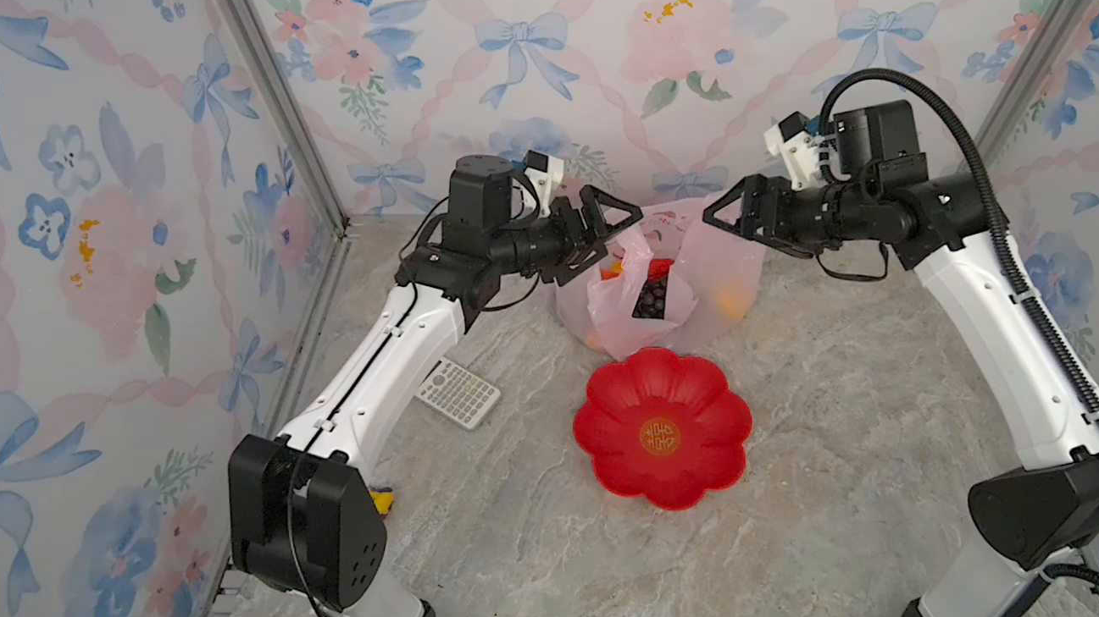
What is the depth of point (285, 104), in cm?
104.4
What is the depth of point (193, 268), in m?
0.84
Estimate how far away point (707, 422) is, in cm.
95.9
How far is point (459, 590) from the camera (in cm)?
81.2
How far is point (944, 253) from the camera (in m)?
0.51
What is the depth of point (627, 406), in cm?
98.6
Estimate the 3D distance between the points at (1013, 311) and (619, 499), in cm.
56.1
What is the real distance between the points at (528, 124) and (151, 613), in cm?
87.3
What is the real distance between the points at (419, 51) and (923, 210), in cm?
81.5
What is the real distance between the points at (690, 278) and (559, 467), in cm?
34.2
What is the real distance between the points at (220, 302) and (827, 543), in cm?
91.4
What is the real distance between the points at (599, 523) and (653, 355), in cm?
26.6
